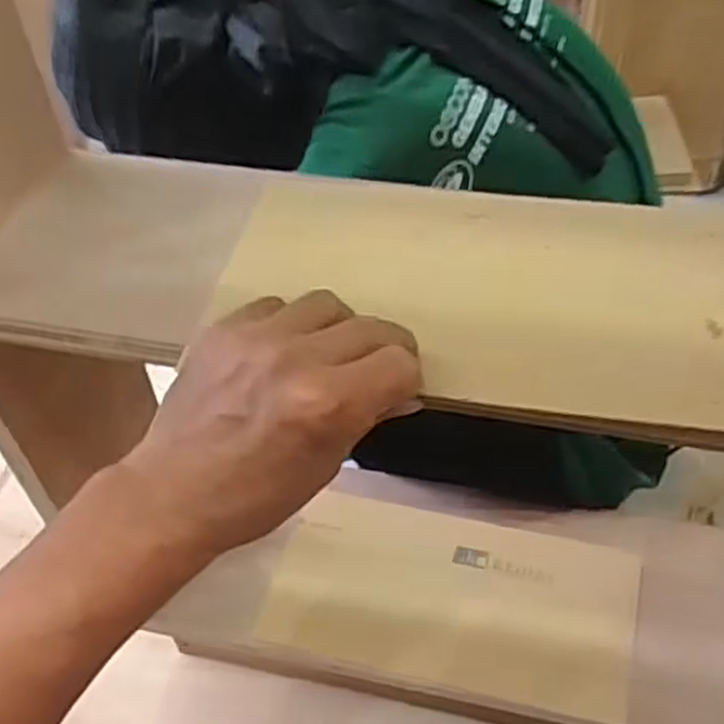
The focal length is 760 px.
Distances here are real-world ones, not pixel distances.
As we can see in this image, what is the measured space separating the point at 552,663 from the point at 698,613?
0.128 m

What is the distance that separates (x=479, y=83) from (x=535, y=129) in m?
0.061

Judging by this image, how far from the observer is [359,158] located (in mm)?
656

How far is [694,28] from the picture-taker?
1.442 m

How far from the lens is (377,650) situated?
2.054ft

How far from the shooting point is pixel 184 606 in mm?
671

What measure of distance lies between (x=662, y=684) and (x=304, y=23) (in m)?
0.604

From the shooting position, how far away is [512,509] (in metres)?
0.810

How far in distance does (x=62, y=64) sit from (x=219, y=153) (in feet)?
0.472

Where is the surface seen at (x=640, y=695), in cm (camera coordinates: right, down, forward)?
(22.8, 27.4, 57.9)

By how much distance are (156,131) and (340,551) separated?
0.400m

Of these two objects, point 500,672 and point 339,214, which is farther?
point 500,672

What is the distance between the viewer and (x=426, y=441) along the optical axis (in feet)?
2.703

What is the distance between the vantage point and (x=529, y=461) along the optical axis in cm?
80.3

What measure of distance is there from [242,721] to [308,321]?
0.542 metres

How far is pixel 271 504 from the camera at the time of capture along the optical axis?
0.310 meters

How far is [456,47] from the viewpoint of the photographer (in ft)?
2.247

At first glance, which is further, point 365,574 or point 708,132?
point 708,132

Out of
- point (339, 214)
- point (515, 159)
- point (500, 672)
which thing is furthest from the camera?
point (515, 159)

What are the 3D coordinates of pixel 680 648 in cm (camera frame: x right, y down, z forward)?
(26.2, 23.8, 59.2)

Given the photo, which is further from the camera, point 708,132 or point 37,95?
point 708,132

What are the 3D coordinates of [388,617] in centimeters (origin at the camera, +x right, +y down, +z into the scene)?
(2.4, 22.9, 64.0)

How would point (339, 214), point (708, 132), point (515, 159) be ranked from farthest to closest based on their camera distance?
1. point (708, 132)
2. point (515, 159)
3. point (339, 214)
